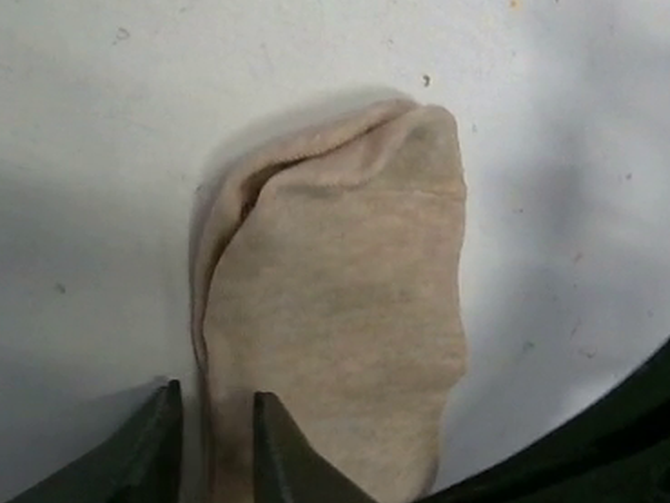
If I'm looking through this camera, how far away is the socks @ (338, 298) (centimetres)? Format: JSON
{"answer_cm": 17.1}

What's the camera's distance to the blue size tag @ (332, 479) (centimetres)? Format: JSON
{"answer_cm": null}

